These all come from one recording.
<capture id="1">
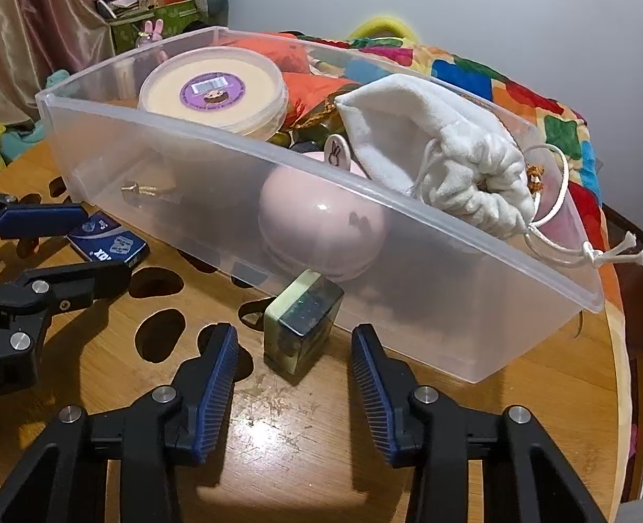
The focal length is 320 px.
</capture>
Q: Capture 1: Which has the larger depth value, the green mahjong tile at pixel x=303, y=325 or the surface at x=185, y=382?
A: the green mahjong tile at pixel x=303, y=325
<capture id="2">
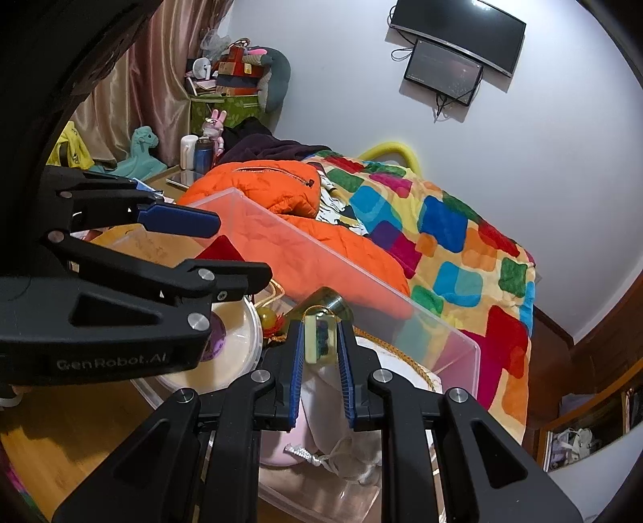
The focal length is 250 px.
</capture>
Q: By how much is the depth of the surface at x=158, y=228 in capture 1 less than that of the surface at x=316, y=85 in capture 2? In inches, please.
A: 47.3 inches
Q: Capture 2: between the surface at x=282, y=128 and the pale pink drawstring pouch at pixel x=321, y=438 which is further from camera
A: the surface at x=282, y=128
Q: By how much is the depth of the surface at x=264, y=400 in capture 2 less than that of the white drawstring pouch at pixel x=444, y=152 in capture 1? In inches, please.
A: 1.3 inches
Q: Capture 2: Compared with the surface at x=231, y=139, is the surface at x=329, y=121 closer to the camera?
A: no
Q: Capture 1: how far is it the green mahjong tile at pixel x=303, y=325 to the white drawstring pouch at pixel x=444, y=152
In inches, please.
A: 2.9 inches
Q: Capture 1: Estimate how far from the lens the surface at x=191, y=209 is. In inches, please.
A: 4.6 inches
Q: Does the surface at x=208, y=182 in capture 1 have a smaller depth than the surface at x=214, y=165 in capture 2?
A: yes
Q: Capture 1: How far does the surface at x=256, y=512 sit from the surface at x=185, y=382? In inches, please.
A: 2.3 inches
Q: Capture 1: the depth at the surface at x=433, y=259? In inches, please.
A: 3.5 inches
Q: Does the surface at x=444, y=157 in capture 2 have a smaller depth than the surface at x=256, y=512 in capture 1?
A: no
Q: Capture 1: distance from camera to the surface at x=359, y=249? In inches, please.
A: 3.8 inches
